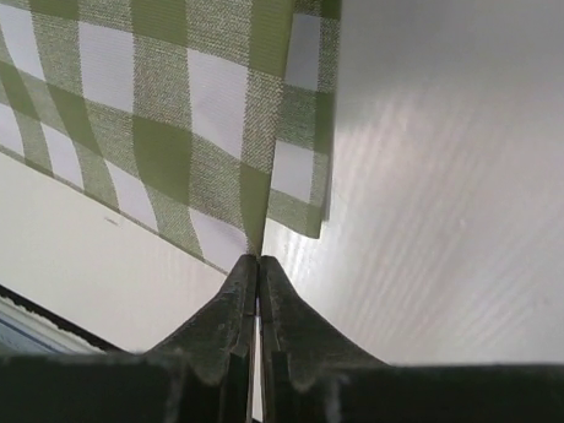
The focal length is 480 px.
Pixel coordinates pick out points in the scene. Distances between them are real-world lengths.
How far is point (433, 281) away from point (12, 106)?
0.209 m

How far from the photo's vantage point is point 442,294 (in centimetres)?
20.9

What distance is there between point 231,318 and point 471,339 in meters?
0.163

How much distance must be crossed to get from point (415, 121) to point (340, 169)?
0.036 metres

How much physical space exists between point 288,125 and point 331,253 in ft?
0.234

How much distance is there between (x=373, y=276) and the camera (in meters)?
0.219

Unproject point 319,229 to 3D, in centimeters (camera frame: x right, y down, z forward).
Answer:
(1.6, 0.8, 21.3)

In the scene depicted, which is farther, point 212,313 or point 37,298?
point 37,298

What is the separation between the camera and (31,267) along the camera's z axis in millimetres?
374

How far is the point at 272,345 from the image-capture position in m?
0.081

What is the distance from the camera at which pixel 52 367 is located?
0.033 m

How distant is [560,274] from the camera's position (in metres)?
0.177

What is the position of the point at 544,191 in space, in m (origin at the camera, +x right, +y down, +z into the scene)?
(0.086, -0.006, 0.158)

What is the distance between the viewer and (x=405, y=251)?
201mm

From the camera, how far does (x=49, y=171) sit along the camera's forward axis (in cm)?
25.8

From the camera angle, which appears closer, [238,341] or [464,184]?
[238,341]

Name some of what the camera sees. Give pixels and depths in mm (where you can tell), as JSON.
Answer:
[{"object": "table", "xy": [480, 99], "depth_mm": 147}, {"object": "cloth", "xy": [137, 50]}]
